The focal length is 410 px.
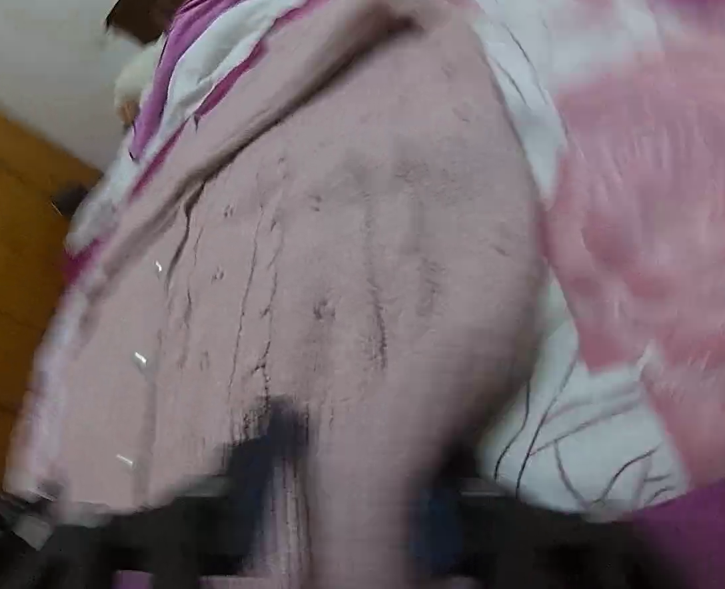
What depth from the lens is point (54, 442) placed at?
326mm

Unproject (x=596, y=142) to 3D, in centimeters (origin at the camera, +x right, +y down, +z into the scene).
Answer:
(6.9, -4.5, 10.1)

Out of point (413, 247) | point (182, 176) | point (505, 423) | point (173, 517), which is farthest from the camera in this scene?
point (182, 176)

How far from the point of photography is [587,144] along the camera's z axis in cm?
10.2

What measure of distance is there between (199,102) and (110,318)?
45.8cm

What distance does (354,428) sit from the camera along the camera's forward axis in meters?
0.11

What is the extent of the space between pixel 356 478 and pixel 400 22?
25.0 centimetres

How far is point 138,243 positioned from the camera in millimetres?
358

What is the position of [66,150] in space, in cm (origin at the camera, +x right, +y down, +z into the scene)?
(-190.1, -95.5, 203.1)

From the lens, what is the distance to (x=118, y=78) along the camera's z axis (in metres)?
1.63

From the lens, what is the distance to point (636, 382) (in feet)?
0.25

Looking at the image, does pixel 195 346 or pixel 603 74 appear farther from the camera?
pixel 195 346

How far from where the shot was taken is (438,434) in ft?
0.31

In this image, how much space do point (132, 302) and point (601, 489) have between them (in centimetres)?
34.8

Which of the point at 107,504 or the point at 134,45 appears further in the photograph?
the point at 134,45

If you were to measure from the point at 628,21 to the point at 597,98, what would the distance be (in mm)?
48

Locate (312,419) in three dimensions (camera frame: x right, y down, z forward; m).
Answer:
(-0.015, 0.039, 0.123)

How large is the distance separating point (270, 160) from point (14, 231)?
221.4cm

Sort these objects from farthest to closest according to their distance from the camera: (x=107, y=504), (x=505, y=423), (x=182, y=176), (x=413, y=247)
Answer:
(x=182, y=176) → (x=107, y=504) → (x=413, y=247) → (x=505, y=423)

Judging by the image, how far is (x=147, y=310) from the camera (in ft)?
0.90

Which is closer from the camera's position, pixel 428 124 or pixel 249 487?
pixel 249 487

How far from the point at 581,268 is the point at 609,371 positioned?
0.03 metres

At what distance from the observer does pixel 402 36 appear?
0.709 ft
